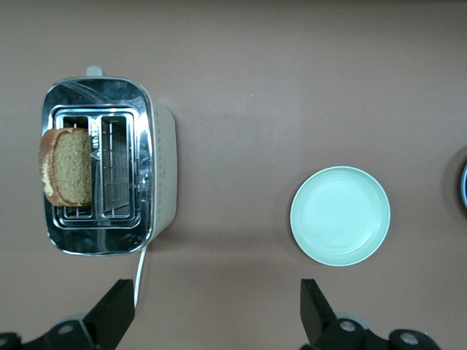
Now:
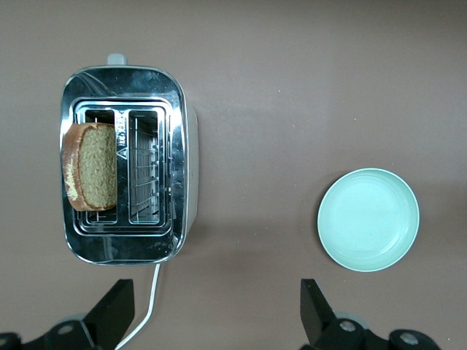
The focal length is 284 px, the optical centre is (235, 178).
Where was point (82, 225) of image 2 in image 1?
[61, 219]
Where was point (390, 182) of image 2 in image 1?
[361, 179]
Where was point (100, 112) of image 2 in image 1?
[77, 119]
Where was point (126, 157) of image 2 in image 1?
[99, 157]
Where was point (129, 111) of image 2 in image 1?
[101, 117]
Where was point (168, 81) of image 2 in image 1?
[135, 89]
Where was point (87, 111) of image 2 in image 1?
[64, 118]
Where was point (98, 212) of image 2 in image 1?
[78, 208]
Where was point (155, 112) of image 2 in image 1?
[124, 117]
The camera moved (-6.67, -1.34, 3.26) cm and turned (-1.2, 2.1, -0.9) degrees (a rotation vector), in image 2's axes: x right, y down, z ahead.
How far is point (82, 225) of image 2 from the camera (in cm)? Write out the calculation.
Same point in image 1: (61, 219)
Lens distortion: small
Corrected for the turn = (61, 219) rotated by (1.2, -2.1, 0.9) degrees = (46, 211)
Shift in x = 46 - 82 = -36 px
Pixels from centre = 46 - 235 = -189 px
Depth = (focal length * move right - pixels from centre * move ahead) / shift = (284 * (-6.67) - (-189) * 3.26) / (-36) = (-1894.28 - (-616.14)) / (-36) = -1278.14 / (-36) = 35.5 cm
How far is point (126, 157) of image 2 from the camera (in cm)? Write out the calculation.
Same point in image 1: (99, 157)
Lens distortion: small
Corrected for the turn = (99, 157) rotated by (1.2, -2.1, 0.9) degrees = (86, 148)
Shift in x = 86 - 126 = -40 px
Pixels from centre = 86 - 235 = -149 px
Depth = (focal length * move right - pixels from centre * move ahead) / shift = (284 * (-6.67) - (-149) * 3.26) / (-40) = (-1894.28 - (-485.74)) / (-40) = -1408.54 / (-40) = 35.2 cm
